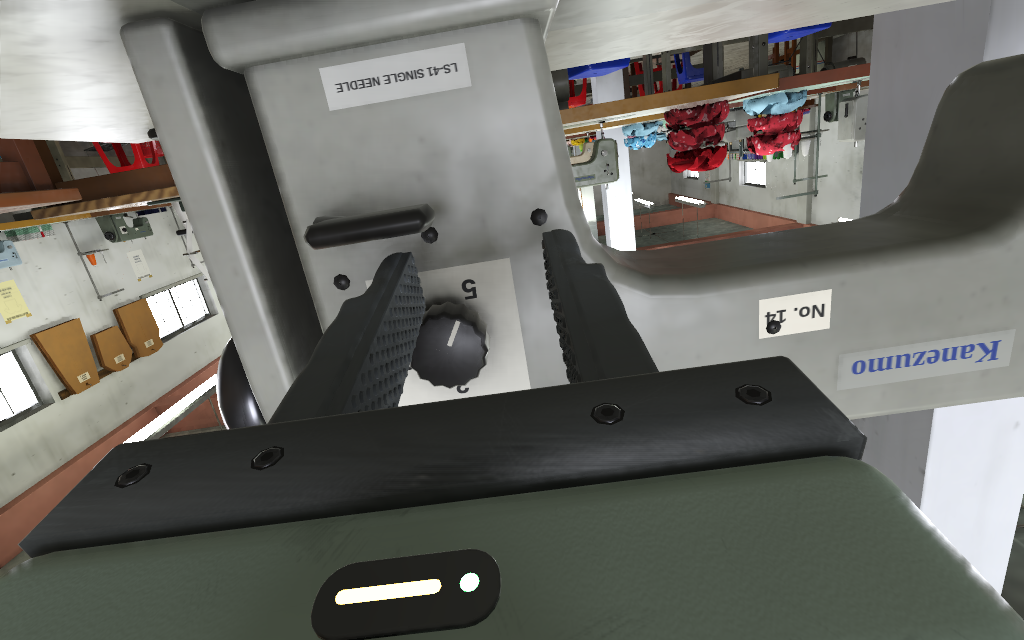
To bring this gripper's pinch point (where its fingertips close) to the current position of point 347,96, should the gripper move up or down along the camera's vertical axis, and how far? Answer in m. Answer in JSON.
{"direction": "up", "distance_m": 0.073}

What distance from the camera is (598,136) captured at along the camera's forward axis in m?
4.217

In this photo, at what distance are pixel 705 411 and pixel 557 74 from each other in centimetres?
205.3

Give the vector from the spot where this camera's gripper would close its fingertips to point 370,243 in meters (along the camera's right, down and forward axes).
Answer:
(-0.053, -0.016, 0.034)

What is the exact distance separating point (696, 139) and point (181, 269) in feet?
19.893

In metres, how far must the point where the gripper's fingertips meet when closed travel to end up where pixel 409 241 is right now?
0.052

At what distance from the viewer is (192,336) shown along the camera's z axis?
573.1cm

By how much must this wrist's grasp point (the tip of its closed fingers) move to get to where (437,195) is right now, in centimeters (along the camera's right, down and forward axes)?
(-2.1, -3.6, 2.8)

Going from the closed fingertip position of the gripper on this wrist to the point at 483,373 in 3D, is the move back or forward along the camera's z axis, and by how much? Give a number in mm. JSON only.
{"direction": "forward", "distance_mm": 55}

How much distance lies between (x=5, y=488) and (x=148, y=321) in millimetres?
1901

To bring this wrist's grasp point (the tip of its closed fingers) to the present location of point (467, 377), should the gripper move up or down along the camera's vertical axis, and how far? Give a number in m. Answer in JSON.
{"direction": "down", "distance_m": 0.045}

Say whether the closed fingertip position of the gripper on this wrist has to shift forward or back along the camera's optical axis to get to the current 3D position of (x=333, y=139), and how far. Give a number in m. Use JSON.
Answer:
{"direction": "forward", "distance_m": 0.020}

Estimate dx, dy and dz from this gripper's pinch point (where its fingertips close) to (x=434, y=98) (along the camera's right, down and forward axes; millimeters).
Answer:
(-21, -73, 15)

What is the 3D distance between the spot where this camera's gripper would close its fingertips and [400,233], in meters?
0.036

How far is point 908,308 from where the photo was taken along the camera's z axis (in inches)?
9.10

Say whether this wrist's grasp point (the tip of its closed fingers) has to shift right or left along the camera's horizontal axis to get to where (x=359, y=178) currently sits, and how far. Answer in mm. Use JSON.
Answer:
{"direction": "left", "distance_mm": 55}

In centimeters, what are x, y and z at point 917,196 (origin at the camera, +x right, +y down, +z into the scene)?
(23.6, -7.2, 27.9)

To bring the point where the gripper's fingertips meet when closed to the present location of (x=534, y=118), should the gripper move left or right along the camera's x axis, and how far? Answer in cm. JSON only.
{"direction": "right", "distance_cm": 2.1}

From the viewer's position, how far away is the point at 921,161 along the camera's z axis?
0.286 metres

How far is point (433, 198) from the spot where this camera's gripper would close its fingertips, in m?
0.050
